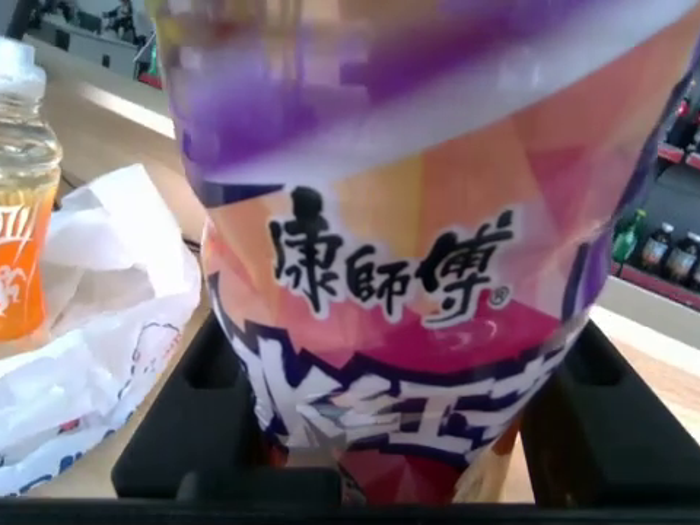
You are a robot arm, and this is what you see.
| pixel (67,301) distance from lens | 43 centimeters |
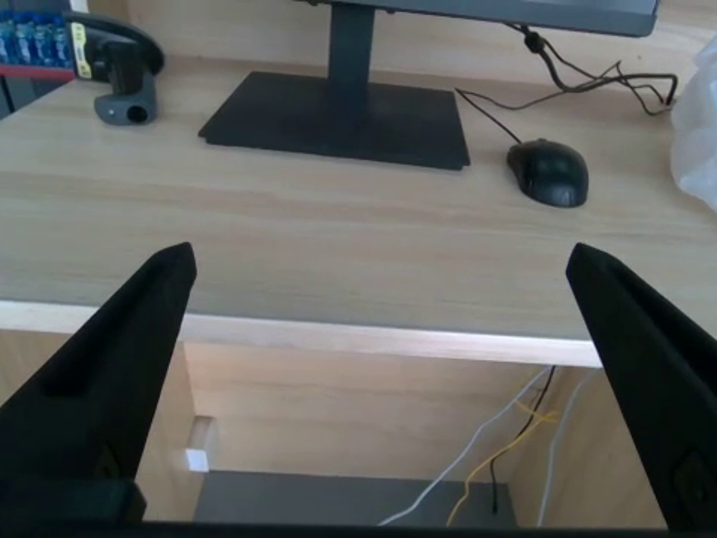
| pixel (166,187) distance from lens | 35 centimeters |
